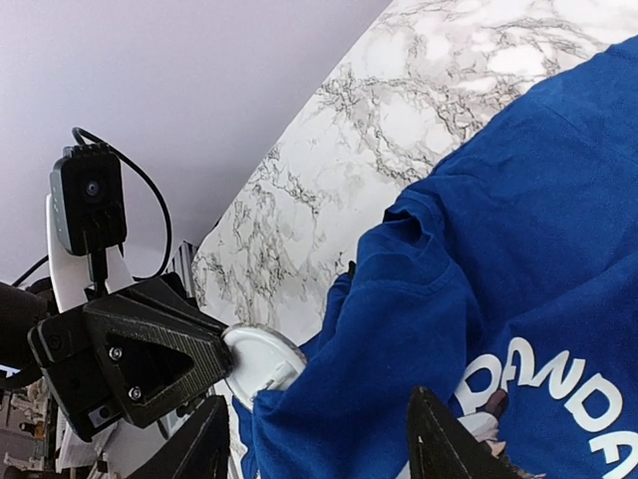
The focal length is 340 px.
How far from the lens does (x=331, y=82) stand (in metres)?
0.438

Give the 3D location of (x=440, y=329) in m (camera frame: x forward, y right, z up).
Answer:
(0.150, 0.060, -0.043)

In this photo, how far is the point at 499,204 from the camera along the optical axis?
203mm

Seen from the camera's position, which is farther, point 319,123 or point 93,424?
point 319,123

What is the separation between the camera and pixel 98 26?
0.349 m

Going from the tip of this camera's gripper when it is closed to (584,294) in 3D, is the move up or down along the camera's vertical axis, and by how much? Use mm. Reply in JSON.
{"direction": "up", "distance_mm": 23}

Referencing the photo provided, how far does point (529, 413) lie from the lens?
0.471 ft

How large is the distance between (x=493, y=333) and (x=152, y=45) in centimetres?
51.4

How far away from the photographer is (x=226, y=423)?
8.8 cm

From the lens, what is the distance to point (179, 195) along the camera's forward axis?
54.0 cm

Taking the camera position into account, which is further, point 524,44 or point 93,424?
point 524,44

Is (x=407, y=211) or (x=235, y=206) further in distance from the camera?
(x=235, y=206)

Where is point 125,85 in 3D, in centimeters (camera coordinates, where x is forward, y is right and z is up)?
(41.2, -26.8, 21.8)

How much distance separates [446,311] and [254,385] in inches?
3.78

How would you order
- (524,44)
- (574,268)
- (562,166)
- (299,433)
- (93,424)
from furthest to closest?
(524,44) > (562,166) > (574,268) > (93,424) > (299,433)

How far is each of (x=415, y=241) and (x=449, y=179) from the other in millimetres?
64

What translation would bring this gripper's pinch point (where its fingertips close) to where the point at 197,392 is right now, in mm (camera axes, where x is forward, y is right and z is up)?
(29, -46, -10)

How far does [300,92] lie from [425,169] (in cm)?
32.1

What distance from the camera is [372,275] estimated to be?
0.538 ft

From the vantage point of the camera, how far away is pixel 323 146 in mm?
389

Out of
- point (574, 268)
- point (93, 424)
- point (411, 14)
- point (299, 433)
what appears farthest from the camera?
point (411, 14)

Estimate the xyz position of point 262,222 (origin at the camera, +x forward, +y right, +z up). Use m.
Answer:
(0.423, -0.060, 0.018)

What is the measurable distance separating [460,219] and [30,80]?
0.561m

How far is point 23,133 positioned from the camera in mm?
377

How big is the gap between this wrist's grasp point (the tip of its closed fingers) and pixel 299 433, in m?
0.018

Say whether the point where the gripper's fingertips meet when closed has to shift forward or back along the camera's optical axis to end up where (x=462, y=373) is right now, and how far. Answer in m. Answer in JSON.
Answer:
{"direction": "forward", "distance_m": 0.062}

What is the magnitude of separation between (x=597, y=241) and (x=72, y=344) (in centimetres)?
27.8
